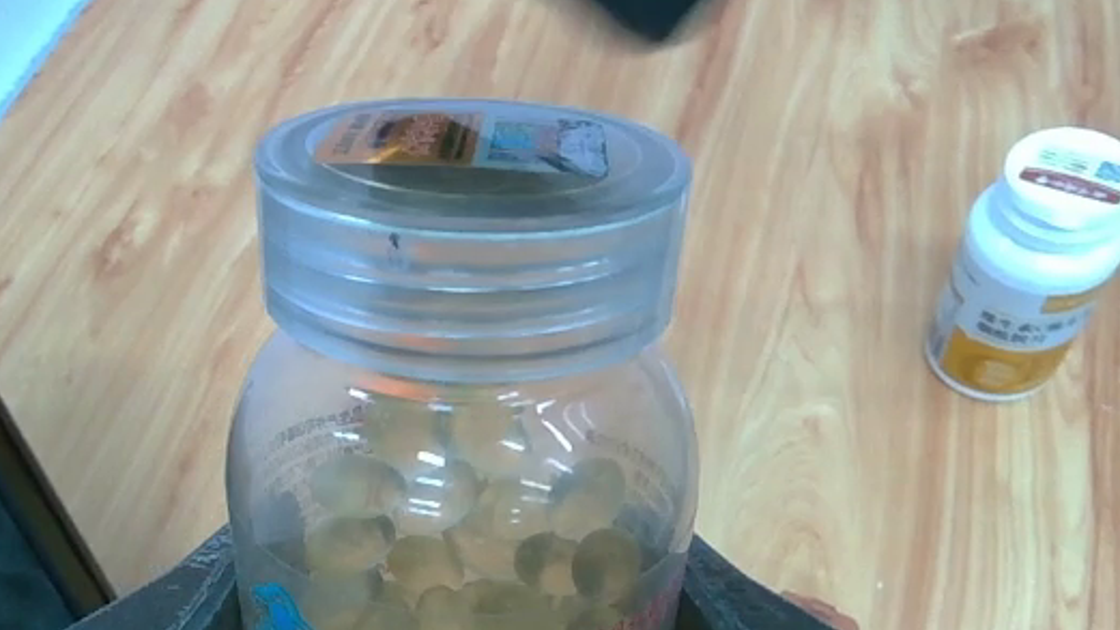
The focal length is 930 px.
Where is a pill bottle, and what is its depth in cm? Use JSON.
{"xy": [1045, 246], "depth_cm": 30.2}
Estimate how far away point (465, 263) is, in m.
0.072
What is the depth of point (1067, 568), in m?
0.335
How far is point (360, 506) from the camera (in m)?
0.081
